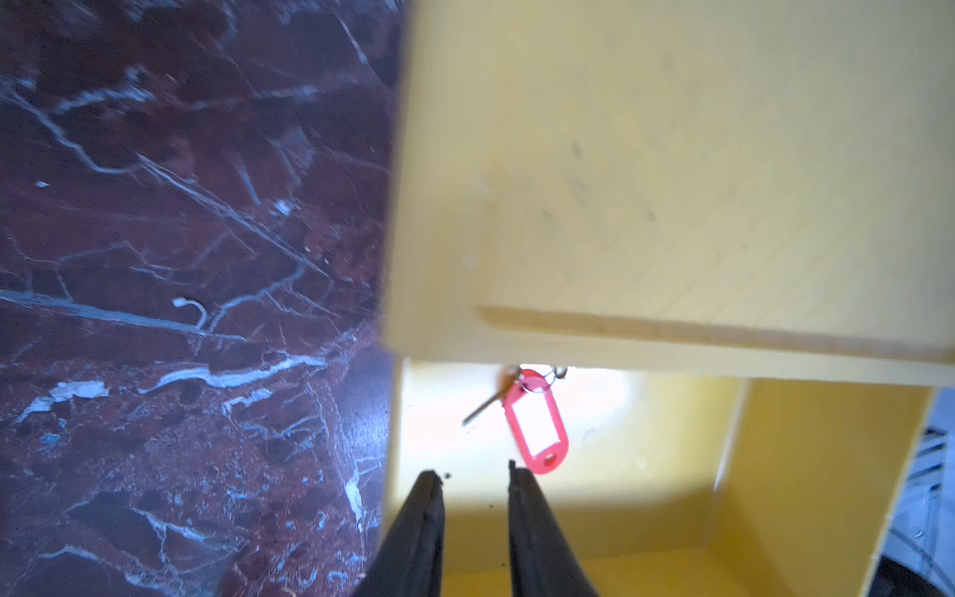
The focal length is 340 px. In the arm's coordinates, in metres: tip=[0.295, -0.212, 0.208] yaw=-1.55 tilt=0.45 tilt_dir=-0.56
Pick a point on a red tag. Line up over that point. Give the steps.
Red tag: pixel (535, 421)
Where the gripper would land: (447, 414)
Error right in the image ≈ 0.038 m
Error up in the image ≈ -0.005 m
Image right, in the arm's axes = (cos(yaw), sin(yaw)) = (cos(-1.55), sin(-1.55)) = (0.021, -1.000)
Image up, in the arm's axes = (-sin(yaw), cos(yaw)) = (1.000, 0.021)
Move = error right × image right + error up × image up = 0.038 × (0.021, -1.000) + (-0.005) × (1.000, 0.021) = (-0.004, -0.038) m
Goal = tip + move = (0.295, -0.212) + (-0.004, -0.038) = (0.291, -0.250) m
Distance to move = √((-0.004)² + (-0.038)²) = 0.038 m
Lined up already (within 0.02 m)? 0.038 ≥ 0.02, so no
